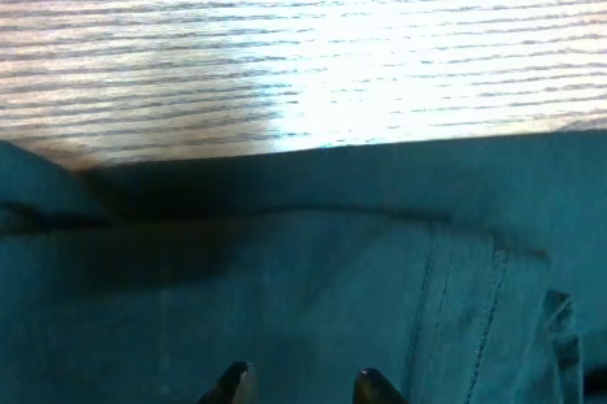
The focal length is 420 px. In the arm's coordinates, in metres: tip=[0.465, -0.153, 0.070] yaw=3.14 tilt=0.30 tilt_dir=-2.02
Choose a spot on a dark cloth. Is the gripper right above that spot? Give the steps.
Dark cloth: pixel (322, 264)
Where the gripper would land: (281, 292)
Offset right in the picture ≈ 0.016 m
Offset up in the picture ≈ 0.011 m
Picture right, in the arm's axes = (cos(yaw), sin(yaw)) = (cos(3.14), sin(3.14)) = (-1.000, 0.002)
Picture up, in the arm's axes = (-sin(yaw), cos(yaw)) = (-0.002, -1.000)
Move = offset right · picture right + offset up · picture up = 0.016 · (-1.000, 0.002) + 0.011 · (-0.002, -1.000) = (-0.016, -0.011) m
New position = tip + move = (0.465, -0.153) + (-0.016, -0.011) = (0.449, -0.164) m
Length of the move = √((-0.016)² + (-0.011)²) = 0.019 m
Lined up (within 0.02 m)? 0.019 < 0.02, so yes
